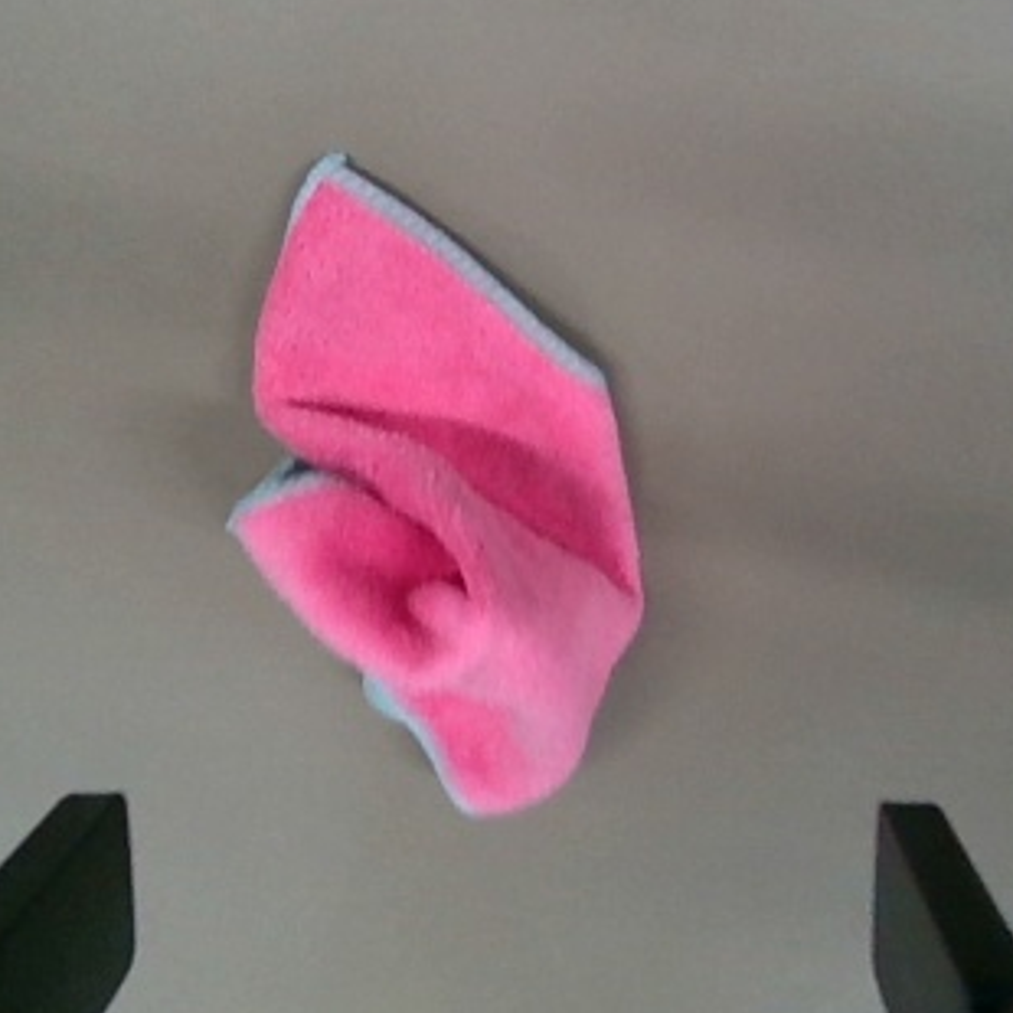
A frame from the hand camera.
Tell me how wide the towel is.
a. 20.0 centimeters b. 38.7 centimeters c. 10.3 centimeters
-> c. 10.3 centimeters
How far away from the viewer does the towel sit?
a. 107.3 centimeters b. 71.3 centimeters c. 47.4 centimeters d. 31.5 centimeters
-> d. 31.5 centimeters
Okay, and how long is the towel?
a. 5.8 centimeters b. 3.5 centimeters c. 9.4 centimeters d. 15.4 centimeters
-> d. 15.4 centimeters
